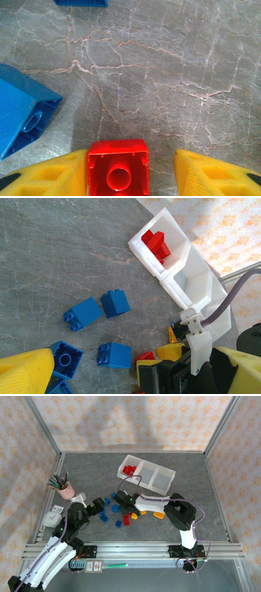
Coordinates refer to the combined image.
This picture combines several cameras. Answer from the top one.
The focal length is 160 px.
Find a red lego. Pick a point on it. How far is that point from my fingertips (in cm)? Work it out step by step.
Where the fingertips would meet: at (132, 156), depth ≈ 9.3 cm
Red lego: at (118, 163), depth ≈ 7.8 cm
Ahead = object depth - fingertip depth = 7.8 - 9.3 = -1.5 cm
Right of the fingertips ≈ -0.7 cm
Down from the fingertips ≈ -0.2 cm
Straight-line distance = √(ahead² + right² + down²) = √((-1.5)² + (-0.7)² + (-0.2)²) = 1.7 cm
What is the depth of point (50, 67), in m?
0.10
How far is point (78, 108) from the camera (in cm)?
10.2
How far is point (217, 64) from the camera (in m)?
0.11
